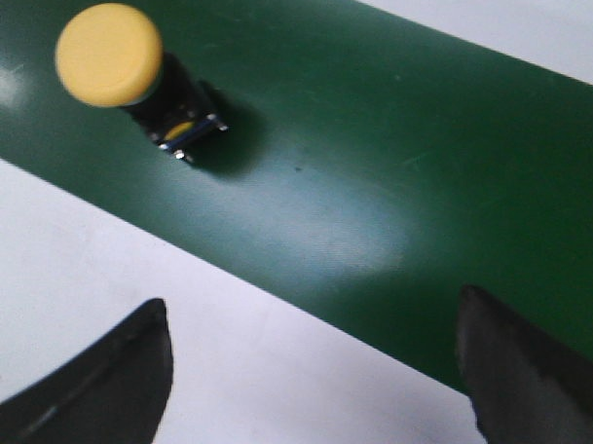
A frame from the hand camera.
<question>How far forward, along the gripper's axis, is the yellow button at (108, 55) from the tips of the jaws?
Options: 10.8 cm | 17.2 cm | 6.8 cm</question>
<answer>6.8 cm</answer>
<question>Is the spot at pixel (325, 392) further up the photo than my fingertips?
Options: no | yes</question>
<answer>no</answer>
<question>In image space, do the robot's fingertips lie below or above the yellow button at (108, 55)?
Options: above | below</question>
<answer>below</answer>
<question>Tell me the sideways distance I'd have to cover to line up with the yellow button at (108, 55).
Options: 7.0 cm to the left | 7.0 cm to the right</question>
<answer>7.0 cm to the left</answer>
